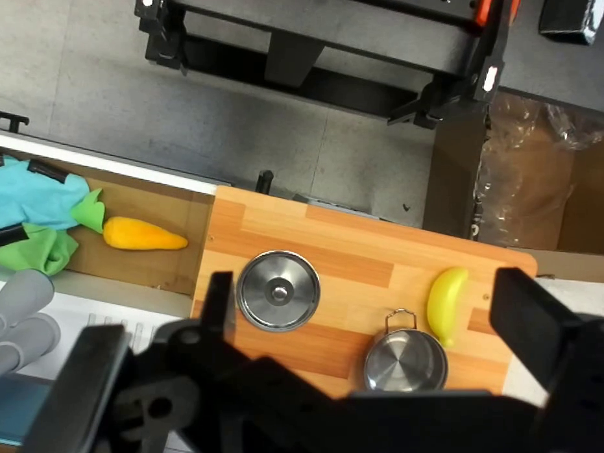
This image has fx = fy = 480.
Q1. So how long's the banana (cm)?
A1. 9

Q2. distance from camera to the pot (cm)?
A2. 61

